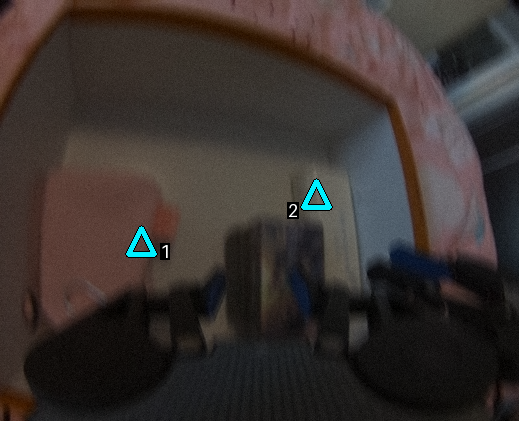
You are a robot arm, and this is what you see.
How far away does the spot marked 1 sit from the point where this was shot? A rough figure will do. Around 14 centimeters.
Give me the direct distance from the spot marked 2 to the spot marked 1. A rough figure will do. Around 16 centimeters.
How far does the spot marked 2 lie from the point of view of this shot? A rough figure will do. Around 23 centimeters.
